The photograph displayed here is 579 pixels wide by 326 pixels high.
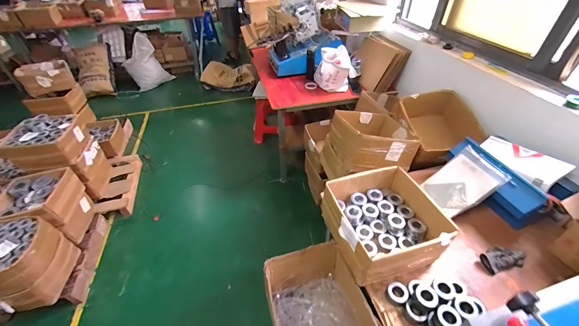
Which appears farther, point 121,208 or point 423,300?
point 121,208

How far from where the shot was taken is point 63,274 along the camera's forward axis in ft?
4.37

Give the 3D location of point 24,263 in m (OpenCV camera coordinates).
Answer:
(-1.176, 0.444, 1.147)

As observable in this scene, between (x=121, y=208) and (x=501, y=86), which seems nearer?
(x=501, y=86)

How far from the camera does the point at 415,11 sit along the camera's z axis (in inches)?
69.49

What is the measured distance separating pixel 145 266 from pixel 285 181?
111.1cm

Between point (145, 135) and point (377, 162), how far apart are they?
93.12 inches

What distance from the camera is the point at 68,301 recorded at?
1.34 m

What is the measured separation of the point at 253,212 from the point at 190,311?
0.75 m

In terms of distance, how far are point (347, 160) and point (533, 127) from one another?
754mm

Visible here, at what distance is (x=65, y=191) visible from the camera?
148.9cm

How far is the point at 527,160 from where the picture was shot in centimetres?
95.7

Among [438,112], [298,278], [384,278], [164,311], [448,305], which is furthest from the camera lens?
[164,311]

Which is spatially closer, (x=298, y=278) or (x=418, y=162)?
(x=298, y=278)

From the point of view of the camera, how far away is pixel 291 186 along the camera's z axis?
208.5 centimetres

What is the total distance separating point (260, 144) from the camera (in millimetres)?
2356

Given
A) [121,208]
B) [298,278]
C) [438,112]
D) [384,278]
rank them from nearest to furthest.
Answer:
[384,278] → [298,278] → [438,112] → [121,208]

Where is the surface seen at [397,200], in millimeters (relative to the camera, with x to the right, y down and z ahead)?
(416, 145, 996)

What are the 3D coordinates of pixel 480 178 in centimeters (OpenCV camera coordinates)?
(71.3, 5.9, 96.1)

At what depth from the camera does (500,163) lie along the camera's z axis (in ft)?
3.16

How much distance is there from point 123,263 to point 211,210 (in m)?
0.64

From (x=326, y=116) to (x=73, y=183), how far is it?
177.9cm

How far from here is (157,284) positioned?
5.108 feet
